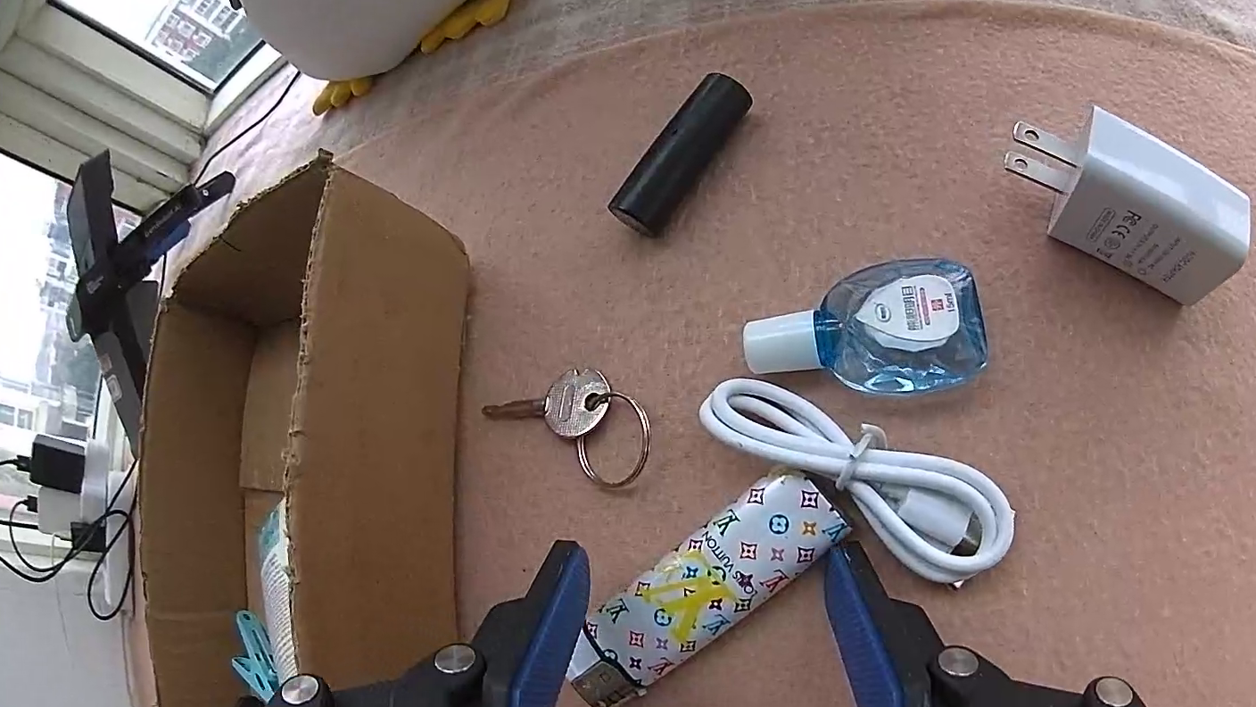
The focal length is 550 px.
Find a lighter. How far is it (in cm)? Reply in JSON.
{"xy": [779, 526], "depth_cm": 11.5}
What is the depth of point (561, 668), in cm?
9.2
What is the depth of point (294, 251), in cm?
14.6
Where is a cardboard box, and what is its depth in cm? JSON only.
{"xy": [308, 345], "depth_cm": 9.6}
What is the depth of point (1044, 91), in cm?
11.9
